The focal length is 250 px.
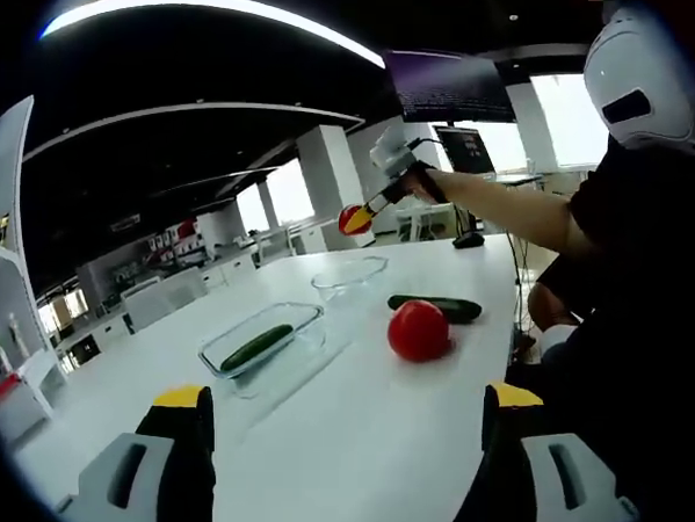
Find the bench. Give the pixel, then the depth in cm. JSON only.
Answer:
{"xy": [362, 440], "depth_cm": 18.3}

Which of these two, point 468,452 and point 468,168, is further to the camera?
point 468,168

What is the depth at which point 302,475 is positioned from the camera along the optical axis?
0.501ft

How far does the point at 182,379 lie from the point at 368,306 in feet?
1.296

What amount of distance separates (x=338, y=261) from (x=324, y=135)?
3744mm

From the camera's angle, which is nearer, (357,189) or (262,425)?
(262,425)

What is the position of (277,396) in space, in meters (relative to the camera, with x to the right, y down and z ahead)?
(-0.090, 0.173, 0.273)

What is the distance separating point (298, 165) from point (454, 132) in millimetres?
4823

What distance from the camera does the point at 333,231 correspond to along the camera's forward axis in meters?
4.241

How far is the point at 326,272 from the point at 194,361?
1.199ft

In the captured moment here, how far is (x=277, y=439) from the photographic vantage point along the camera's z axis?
201 mm

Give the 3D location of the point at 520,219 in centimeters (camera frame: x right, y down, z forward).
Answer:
(30.5, -7.6, 35.2)

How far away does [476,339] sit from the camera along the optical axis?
274 millimetres

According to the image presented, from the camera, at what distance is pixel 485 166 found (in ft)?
2.926

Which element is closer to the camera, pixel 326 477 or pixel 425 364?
pixel 326 477

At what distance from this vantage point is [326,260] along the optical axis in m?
1.003

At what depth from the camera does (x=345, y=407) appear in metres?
0.232

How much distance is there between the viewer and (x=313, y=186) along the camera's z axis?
173.42 inches
